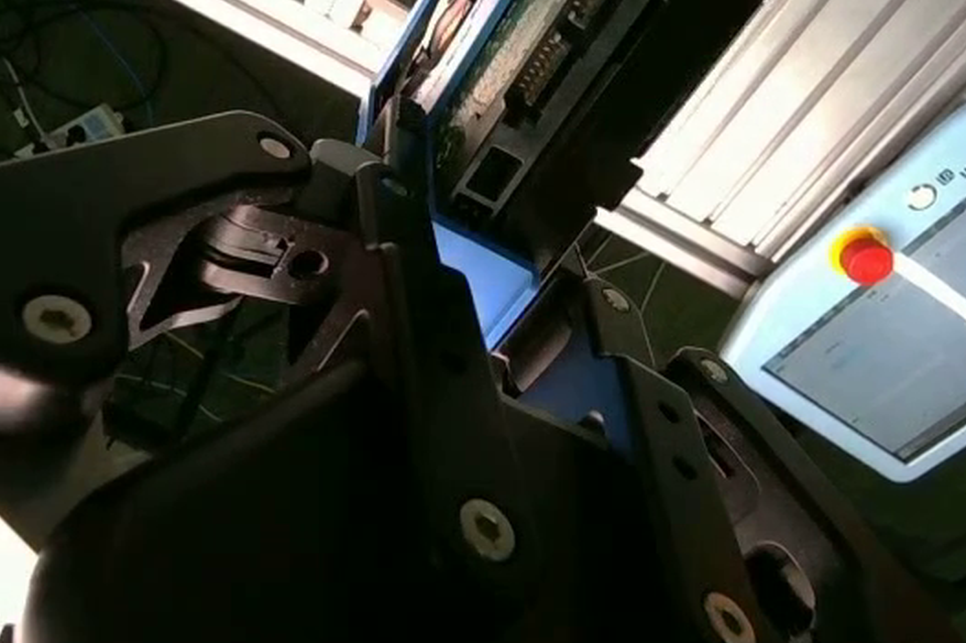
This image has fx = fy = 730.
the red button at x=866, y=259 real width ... 30 mm
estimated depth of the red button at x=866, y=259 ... 461 mm
